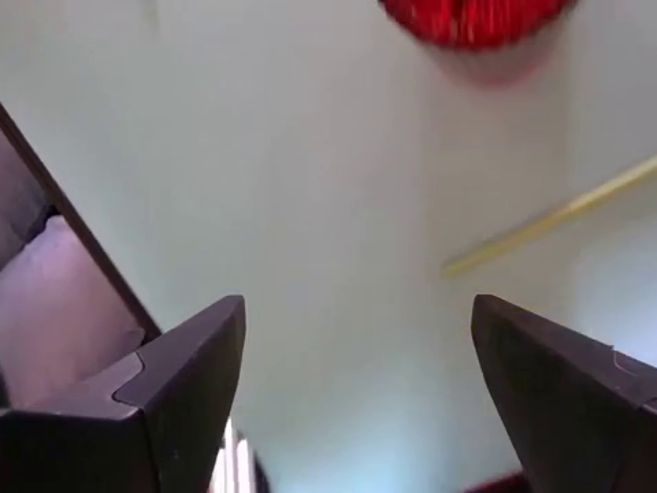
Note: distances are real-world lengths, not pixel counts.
**dist the spot at (77, 85) to the spot at (444, 230)?**
around 9.3 inches

**Which lies at a shorter distance from the camera: the spot at (444, 230) or the spot at (173, 437)?**
the spot at (173, 437)

**From this vantage point, how far off is the spot at (383, 173)?**
around 8.6 inches

**what depth is the spot at (492, 167) at**
around 7.9 inches

**Estimate the true distance between the spot at (492, 167) and the spot at (449, 54).**
around 2.1 inches

